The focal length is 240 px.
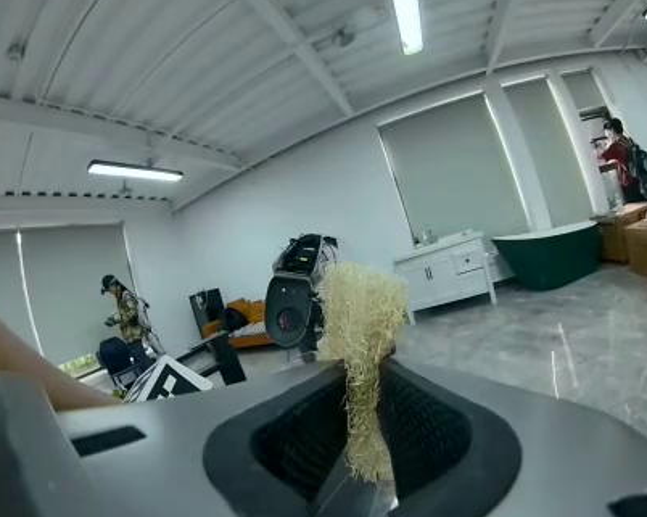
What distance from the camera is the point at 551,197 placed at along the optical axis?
7.180 ft

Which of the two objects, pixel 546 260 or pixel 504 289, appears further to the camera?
pixel 504 289

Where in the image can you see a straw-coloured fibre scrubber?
(361, 327)

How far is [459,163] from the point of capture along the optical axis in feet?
8.750

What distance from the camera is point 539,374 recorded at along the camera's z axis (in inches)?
39.90

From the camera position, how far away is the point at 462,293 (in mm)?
2299

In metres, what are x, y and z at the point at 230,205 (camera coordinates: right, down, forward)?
(-1.583, -0.878, 4.054)

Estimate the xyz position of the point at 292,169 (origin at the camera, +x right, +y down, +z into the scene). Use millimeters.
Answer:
(-494, -1315, 3545)

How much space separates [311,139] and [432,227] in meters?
2.155

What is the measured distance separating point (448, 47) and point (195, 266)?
5250 millimetres

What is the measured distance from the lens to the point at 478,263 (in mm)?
2196

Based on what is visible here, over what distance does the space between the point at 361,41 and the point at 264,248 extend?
3064mm

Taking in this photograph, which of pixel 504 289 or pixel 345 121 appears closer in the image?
pixel 504 289

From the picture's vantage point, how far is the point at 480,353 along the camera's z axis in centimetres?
151.3

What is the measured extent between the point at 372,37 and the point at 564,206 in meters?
3.038

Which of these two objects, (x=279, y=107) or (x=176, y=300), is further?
(x=176, y=300)

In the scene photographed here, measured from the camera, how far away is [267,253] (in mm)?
3855

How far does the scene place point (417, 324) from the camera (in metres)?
2.499
